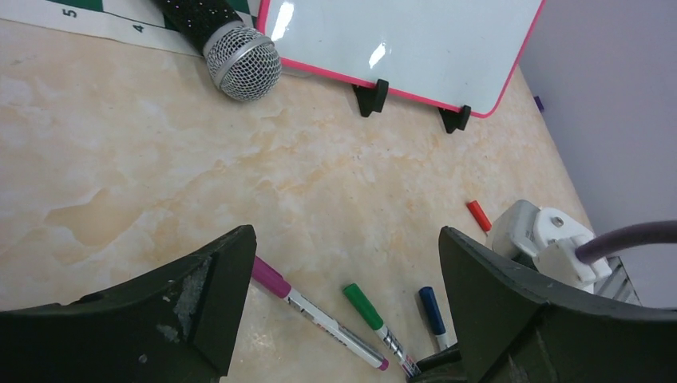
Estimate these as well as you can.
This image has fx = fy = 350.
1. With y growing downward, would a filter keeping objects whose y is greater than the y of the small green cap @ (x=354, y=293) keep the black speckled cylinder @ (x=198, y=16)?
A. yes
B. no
B.
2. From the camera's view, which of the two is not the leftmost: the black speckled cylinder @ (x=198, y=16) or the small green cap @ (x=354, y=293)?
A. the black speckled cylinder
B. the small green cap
B.
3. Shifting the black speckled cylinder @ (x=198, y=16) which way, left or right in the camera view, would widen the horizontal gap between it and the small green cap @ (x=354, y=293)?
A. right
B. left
B.
